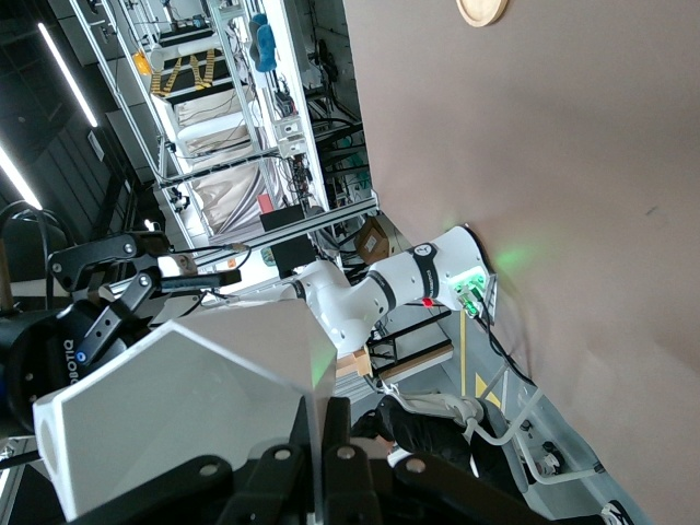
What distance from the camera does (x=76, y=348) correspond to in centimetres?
29.0

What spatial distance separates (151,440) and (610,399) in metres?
0.757

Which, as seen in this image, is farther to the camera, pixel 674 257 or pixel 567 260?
pixel 567 260

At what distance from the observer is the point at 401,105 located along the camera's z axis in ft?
3.719

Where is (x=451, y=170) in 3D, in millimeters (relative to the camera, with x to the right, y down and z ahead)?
(229, -219, 985)

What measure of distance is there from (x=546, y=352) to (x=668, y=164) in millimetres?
480

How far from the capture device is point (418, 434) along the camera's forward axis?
211.8 centimetres

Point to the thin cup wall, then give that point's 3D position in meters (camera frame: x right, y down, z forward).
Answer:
[187, 406], at (-0.072, 0.062, 0.184)

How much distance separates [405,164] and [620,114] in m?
0.774

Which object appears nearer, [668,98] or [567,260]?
[668,98]

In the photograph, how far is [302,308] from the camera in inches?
7.36

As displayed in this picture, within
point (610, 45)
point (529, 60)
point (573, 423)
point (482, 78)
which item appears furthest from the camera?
point (573, 423)

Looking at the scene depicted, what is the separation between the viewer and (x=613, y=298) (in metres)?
0.623

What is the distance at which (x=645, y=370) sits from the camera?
60.6 centimetres

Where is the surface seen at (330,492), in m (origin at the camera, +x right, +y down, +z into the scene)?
(-0.005, 0.050, 0.093)

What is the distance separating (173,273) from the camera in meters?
0.317

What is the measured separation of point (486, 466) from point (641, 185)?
6.349ft

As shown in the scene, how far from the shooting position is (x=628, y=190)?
0.535 m
